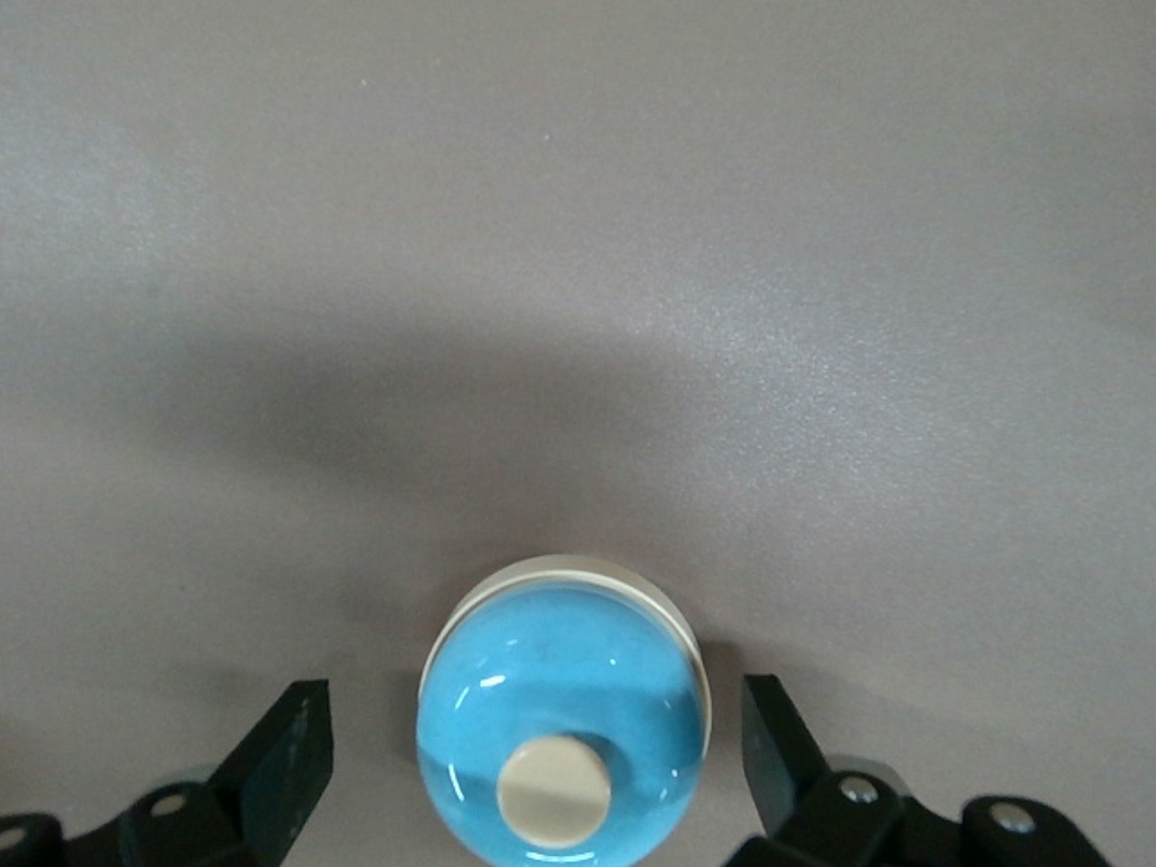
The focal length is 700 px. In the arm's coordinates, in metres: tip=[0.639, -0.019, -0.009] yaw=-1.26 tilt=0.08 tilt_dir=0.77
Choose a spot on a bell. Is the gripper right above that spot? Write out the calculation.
Bell: pixel (562, 723)
Spot straight below the gripper: (535, 690)
Offset right in the image: about 0.008 m
Offset up in the image: about 0.010 m (measured in the arm's xy plane; from this camera angle, the point appears below the landing spot)
Image right, in the arm's axes = (cos(yaw), sin(yaw)) = (cos(-1.26), sin(-1.26)) = (0.306, -0.952)
Image up, in the arm's axes = (-sin(yaw), cos(yaw)) = (0.952, 0.306)
Move = offset right * image right + offset up * image up = 0.008 * (0.306, -0.952) + 0.010 * (0.952, 0.306) = (0.012, -0.005) m
Goal = tip + move = (0.639, -0.019) + (0.012, -0.005) = (0.651, -0.024) m
Distance to move = sqrt(0.012^2 + (-0.005)^2) = 0.013 m
Lined up (within 0.02 m)? 0.013 < 0.02, so yes
